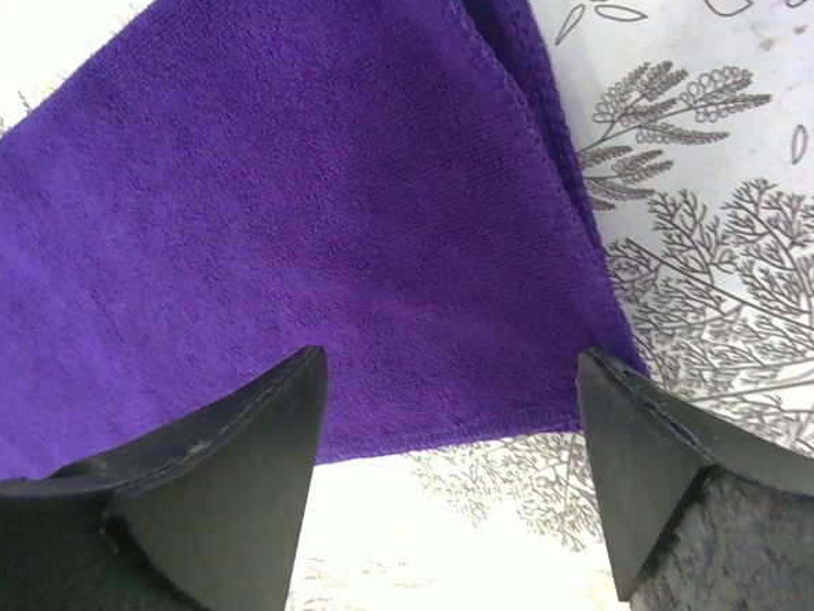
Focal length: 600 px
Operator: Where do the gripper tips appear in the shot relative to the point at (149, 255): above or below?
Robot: below
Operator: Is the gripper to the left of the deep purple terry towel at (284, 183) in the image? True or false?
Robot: false
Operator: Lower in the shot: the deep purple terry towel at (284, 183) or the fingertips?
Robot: the fingertips
